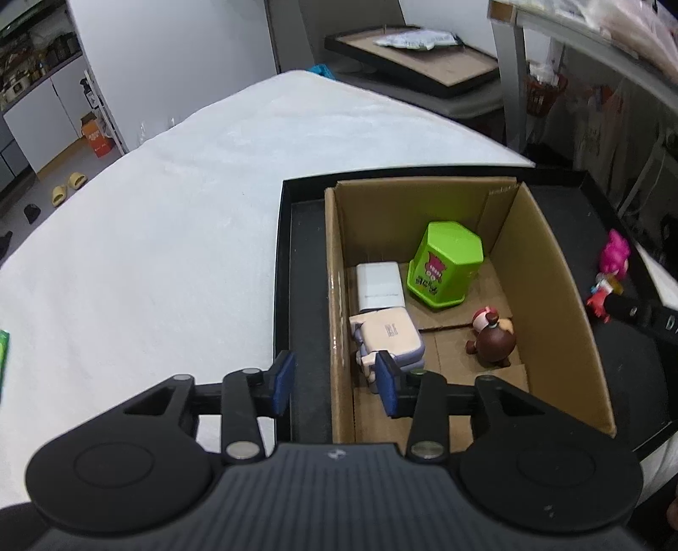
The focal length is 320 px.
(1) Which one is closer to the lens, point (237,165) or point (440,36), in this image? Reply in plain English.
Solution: I'd say point (237,165).
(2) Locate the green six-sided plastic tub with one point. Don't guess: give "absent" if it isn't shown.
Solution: (445,263)
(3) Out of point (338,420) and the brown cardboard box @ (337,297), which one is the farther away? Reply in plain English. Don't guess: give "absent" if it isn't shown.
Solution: Probably the brown cardboard box @ (337,297).
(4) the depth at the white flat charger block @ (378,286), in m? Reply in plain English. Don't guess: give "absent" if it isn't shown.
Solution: About 0.243 metres.
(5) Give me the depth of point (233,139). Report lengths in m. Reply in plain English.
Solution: Looks like 0.459 metres.
